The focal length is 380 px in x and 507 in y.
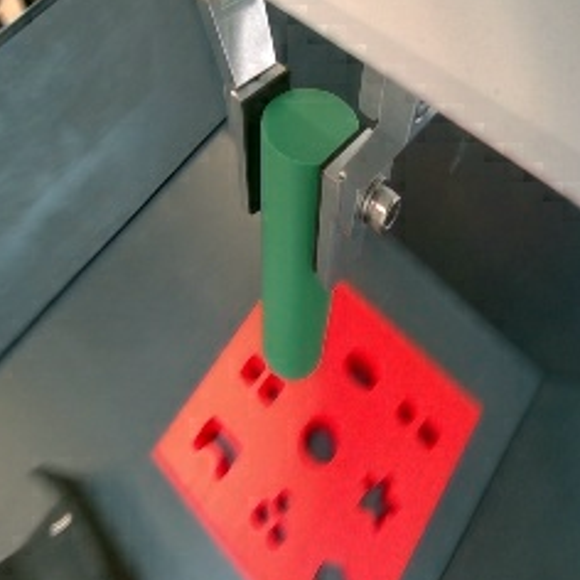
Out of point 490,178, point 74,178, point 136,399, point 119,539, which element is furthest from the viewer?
point 74,178

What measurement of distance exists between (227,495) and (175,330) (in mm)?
177

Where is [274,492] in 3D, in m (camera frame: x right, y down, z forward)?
(-0.015, 0.144, 0.358)

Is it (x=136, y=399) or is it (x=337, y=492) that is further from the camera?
(x=136, y=399)

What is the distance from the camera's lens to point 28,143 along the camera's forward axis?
46.4 cm

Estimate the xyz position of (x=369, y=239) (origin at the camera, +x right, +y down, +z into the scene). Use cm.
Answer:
(10.3, -4.9, 50.3)

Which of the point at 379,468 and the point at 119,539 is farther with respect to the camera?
the point at 119,539

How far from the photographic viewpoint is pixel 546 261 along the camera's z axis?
13.51 inches

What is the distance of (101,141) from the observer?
0.50m

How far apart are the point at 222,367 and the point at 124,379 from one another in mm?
140

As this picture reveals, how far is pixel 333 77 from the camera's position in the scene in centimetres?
45.0

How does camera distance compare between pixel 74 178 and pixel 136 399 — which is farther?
pixel 74 178

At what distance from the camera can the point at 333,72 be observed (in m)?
0.45

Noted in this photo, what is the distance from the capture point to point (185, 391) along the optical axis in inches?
17.53

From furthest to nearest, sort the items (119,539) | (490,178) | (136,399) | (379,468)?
(136,399) > (119,539) > (379,468) > (490,178)

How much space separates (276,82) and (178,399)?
367mm

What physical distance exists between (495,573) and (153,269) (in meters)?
0.45

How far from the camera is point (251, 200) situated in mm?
151

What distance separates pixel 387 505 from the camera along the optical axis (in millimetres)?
364

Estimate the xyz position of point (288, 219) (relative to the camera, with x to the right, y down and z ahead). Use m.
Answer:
(-0.001, -0.018, 0.132)

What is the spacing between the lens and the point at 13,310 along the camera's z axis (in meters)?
0.47

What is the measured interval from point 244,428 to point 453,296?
0.28m

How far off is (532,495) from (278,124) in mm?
380
